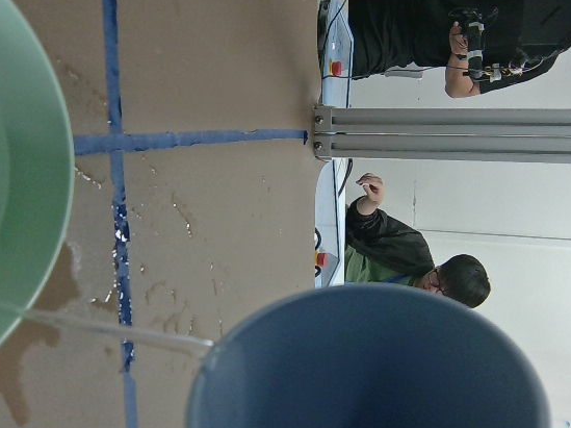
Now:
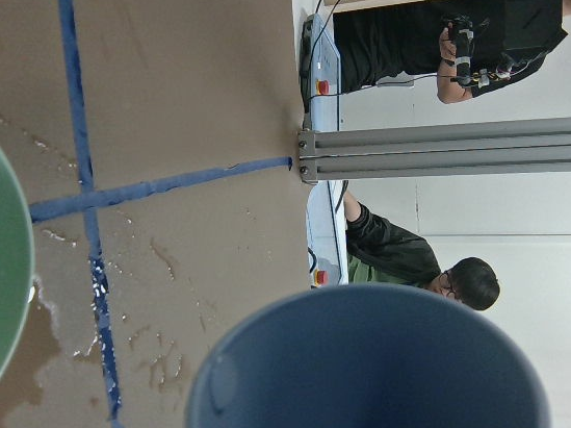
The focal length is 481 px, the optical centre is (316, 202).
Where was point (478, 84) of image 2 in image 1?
[490, 79]
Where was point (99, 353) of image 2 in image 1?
[116, 302]
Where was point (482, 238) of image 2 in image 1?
[476, 237]
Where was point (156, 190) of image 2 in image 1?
[180, 142]
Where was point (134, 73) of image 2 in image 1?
[167, 18]
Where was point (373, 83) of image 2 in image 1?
[383, 72]
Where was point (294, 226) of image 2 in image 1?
[304, 202]
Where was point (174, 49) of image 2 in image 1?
[205, 0]
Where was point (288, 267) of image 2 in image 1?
[296, 242]
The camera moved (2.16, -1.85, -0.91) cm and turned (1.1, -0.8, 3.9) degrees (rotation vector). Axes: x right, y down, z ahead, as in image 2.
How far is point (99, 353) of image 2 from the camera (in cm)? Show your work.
In image 1: (116, 302)
Lens distortion: small
Corrected for the turn = (116, 302) rotated by (-1.1, 0.8, -3.9) degrees = (131, 324)
Shift in x = 131 - 99 = 32 px
Pixels from centre = 131 - 316 = -185 px
Depth = (focal length × move right - pixels from centre × move ahead) / shift = (481 × 2.16 - (-185) × (-0.91)) / 32 = (1038.96 - 168.35) / 32 = 870.61 / 32 = 27.2 cm
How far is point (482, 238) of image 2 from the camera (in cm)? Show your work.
In image 1: (476, 237)
Lens distortion: small
Corrected for the turn = (476, 237) rotated by (-1.1, 0.8, -3.9) degrees = (486, 235)
Shift in x = 486 - 482 = 4 px, too small to triangulate
Depth ≈ 246.1 cm
